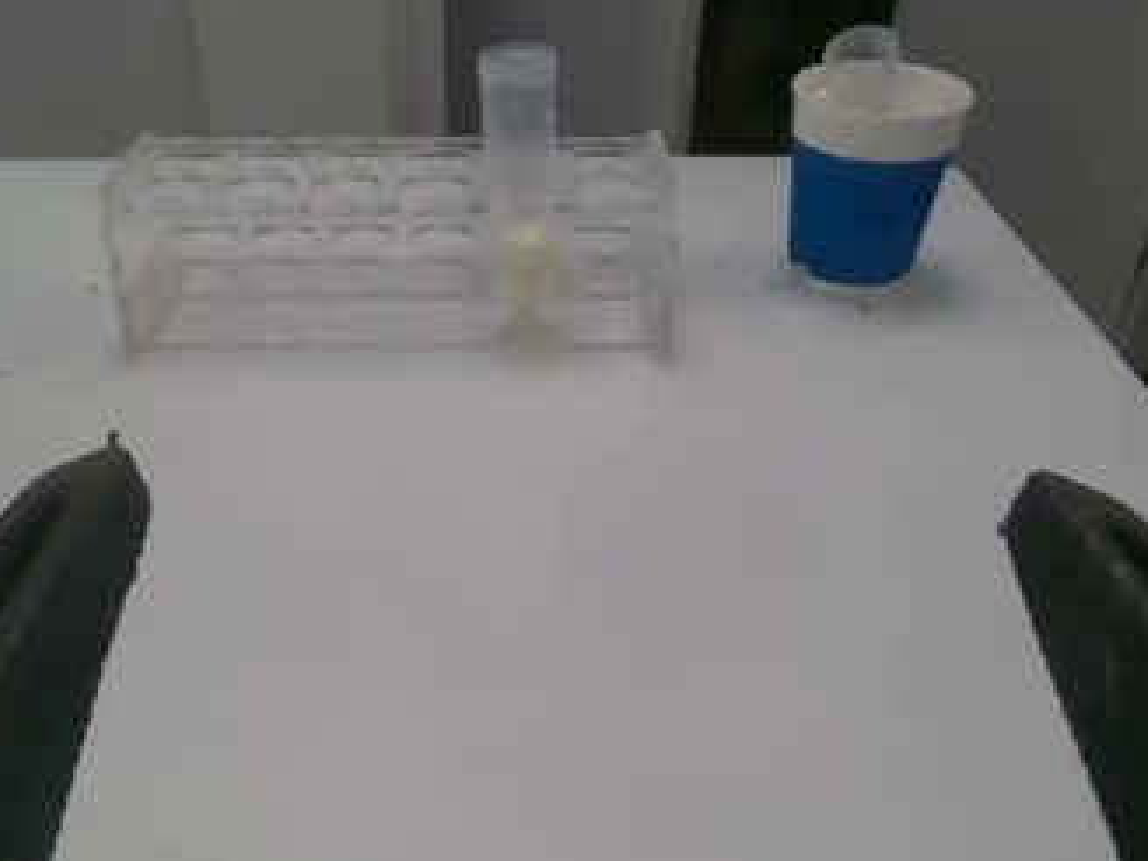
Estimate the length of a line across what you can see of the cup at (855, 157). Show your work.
Physical span ≈ 6.8 cm
Endpoints: (792, 135), (937, 187)
Apparent span = √((937 − 792)² + (187 − 135)²) = 154 px
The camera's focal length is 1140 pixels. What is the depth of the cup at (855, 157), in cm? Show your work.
Distance from the camera = focal length × physical span / apparent span = 1140 × 6.8 / 154 = 50.3 cm
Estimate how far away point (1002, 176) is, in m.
1.549
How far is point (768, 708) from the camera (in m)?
0.335
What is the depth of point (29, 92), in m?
1.367
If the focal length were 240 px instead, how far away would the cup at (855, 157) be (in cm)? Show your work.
Distance from the camera = focal length × physical span / apparent span = 240 × 6.8 / 154 = 10.6 cm
